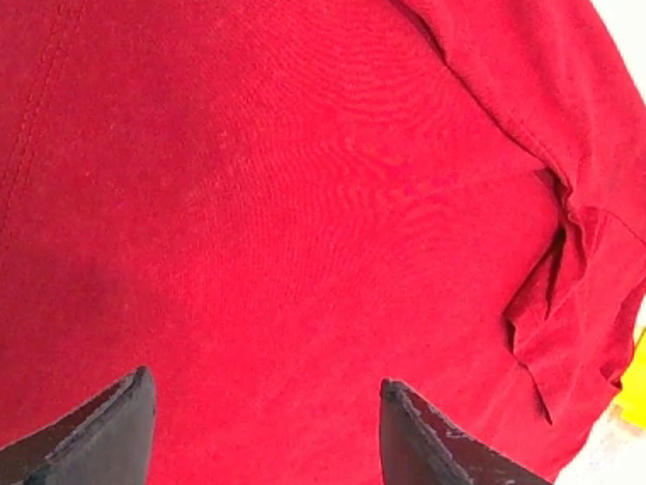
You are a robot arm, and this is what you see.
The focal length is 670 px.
Distance of the red cloth near column 284, row 155 from the gripper fingertips?
1) 30 centimetres 2) 15 centimetres
2) 15 centimetres
